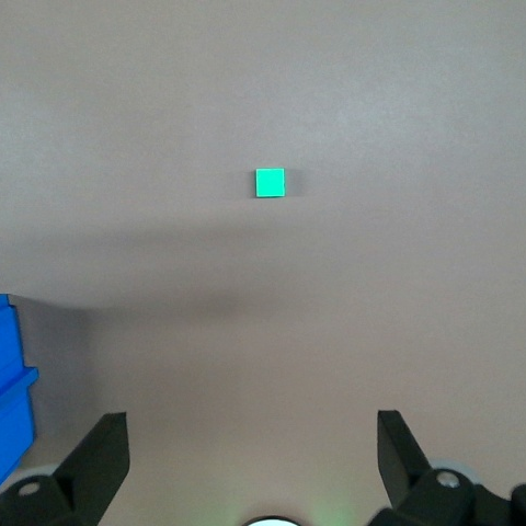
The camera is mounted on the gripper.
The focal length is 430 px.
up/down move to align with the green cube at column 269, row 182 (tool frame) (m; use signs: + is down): -0.12
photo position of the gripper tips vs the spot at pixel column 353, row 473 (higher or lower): higher
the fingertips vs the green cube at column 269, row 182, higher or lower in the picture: lower
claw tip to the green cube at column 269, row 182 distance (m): 0.42
